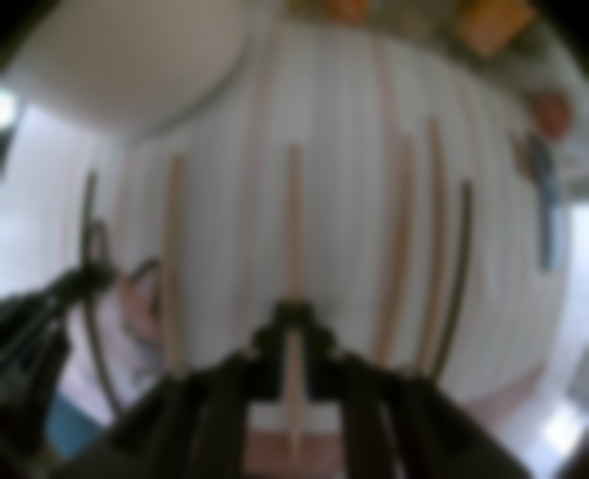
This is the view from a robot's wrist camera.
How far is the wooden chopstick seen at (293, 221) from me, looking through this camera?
12.5 centimeters

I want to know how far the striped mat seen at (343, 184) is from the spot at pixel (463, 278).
10.4 centimeters

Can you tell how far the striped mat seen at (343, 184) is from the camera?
12.3 centimeters

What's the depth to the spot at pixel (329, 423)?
13.1 centimeters

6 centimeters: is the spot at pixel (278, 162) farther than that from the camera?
yes

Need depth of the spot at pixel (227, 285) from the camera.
12.9 centimeters

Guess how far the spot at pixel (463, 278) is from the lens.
12.1 centimeters

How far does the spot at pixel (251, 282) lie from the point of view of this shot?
12.8 centimeters

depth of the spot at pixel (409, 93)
11.7 centimeters

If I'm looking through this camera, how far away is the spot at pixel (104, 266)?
13.0 centimeters

